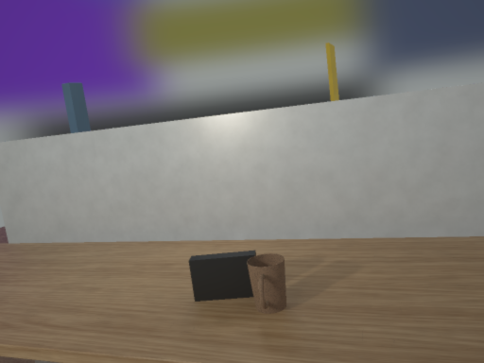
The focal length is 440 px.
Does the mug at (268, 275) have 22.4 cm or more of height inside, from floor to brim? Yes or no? No
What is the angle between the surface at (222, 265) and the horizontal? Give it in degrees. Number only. 90
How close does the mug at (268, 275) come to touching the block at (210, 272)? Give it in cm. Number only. 2.1
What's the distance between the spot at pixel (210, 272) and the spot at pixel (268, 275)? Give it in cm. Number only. 17.2
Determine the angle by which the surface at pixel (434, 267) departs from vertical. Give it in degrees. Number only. 90
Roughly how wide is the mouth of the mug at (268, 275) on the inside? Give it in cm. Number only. 7.9
